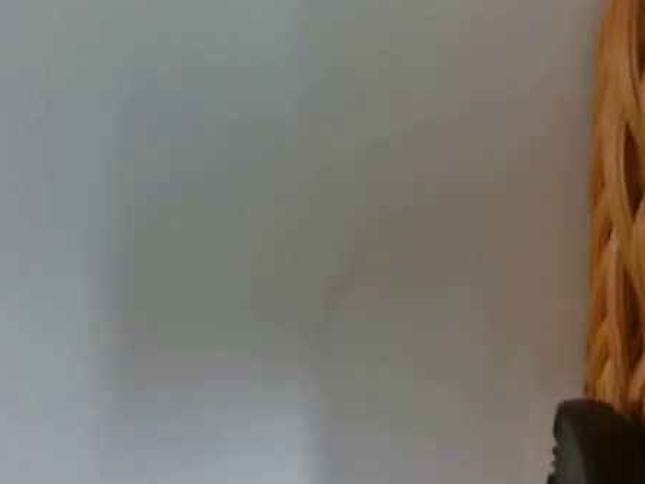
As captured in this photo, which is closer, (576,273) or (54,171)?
(54,171)

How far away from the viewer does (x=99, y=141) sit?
116 millimetres

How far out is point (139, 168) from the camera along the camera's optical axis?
11.8 centimetres

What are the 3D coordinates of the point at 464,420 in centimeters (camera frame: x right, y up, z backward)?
(2.2, -2.8, -14.1)

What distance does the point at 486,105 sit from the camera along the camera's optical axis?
0.427 ft

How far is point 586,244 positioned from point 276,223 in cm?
4.9

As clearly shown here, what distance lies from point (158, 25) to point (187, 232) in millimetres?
28

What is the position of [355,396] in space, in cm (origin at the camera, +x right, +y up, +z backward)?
(0.5, -2.3, -13.5)

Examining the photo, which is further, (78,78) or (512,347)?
(512,347)

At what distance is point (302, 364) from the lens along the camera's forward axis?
132 millimetres

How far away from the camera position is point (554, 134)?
0.440 ft

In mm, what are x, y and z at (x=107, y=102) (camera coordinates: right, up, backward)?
(-28, 18, -115)

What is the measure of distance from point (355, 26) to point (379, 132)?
1.5cm

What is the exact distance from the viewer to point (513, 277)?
0.137 meters

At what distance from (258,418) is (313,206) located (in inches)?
1.29

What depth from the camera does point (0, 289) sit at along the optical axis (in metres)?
0.118

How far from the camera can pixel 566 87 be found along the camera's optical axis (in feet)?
0.436

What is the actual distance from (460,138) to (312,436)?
0.050m

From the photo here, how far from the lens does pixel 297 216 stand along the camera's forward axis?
0.125m

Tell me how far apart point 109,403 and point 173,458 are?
0.042ft
